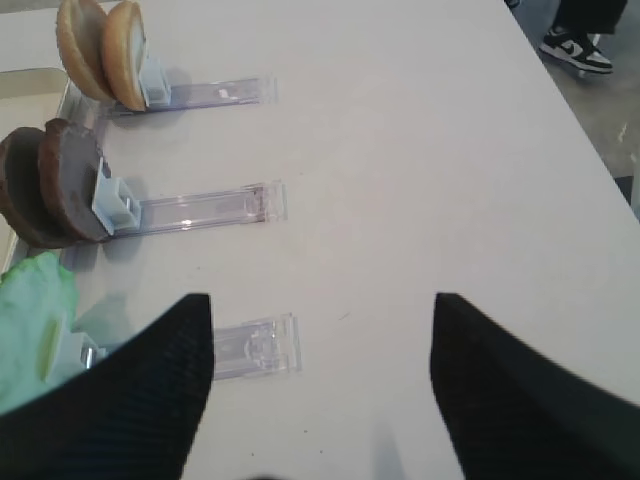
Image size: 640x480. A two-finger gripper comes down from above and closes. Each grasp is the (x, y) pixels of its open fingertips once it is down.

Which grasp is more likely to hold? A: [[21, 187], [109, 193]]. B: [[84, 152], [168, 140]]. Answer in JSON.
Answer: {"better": "A", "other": "finger_hits_object"}

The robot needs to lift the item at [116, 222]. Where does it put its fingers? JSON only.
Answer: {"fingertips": [[26, 177], [115, 163]]}

